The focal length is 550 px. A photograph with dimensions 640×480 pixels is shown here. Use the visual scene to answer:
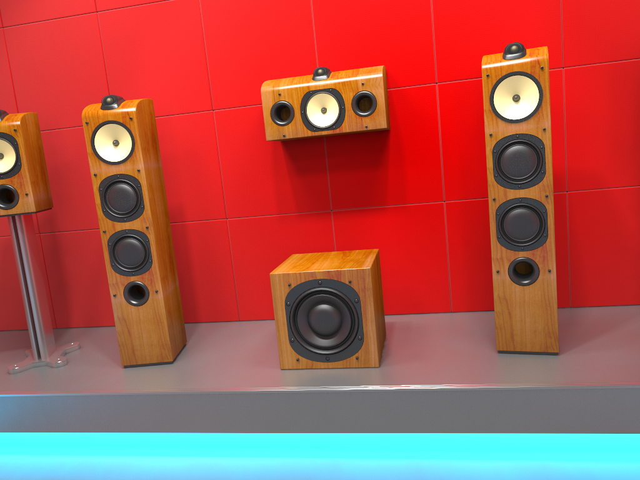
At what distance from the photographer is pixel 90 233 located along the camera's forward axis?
2747 mm

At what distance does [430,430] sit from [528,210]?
784mm

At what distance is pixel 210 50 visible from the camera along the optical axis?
2481 millimetres

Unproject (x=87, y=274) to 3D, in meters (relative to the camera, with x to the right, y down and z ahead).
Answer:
(-1.17, 0.17, 2.79)

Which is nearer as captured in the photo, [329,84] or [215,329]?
[329,84]

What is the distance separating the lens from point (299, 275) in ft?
6.35

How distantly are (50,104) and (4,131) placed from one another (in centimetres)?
58

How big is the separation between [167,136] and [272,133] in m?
0.62

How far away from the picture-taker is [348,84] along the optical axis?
2170 mm

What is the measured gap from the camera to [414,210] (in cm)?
243

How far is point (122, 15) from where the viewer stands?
2.53 meters

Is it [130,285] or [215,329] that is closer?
[130,285]

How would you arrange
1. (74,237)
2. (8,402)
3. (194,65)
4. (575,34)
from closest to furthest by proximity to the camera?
(8,402) → (575,34) → (194,65) → (74,237)

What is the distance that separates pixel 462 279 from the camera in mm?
2446

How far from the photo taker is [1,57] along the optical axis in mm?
2675

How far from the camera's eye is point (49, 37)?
2.61 metres

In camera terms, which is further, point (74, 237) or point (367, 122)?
point (74, 237)

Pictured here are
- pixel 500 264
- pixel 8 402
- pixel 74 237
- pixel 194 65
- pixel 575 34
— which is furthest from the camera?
pixel 74 237

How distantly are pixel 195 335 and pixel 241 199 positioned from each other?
26.0 inches

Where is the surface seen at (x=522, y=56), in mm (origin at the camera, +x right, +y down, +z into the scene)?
(649, -587, 1774)

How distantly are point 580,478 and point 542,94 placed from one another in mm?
1169

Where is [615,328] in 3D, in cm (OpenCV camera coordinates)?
(111, 33, 209)

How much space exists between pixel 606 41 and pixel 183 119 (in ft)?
5.95
